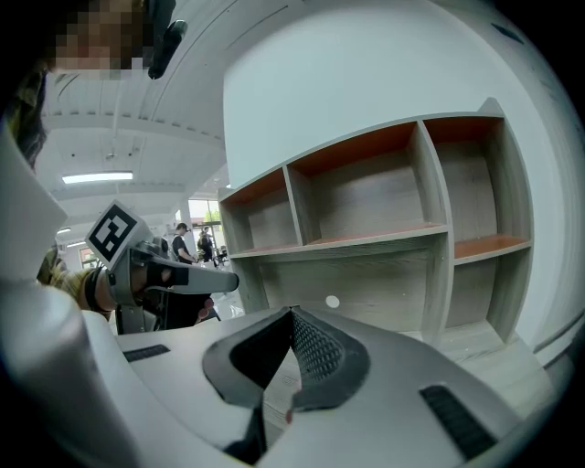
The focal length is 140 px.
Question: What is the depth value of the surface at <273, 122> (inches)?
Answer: 17.5 inches.

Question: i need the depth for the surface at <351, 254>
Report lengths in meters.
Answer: 0.379 meters.

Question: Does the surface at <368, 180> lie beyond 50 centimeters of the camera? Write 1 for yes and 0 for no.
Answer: 0

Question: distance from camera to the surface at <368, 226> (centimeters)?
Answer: 35.4 centimeters.

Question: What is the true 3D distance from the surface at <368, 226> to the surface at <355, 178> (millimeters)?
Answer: 140 millimeters.

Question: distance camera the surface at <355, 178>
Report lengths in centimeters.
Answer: 35.3 centimeters.

